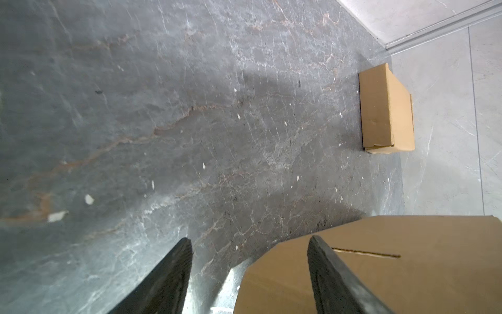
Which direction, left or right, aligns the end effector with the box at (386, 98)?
right
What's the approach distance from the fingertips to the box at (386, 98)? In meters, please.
0.296
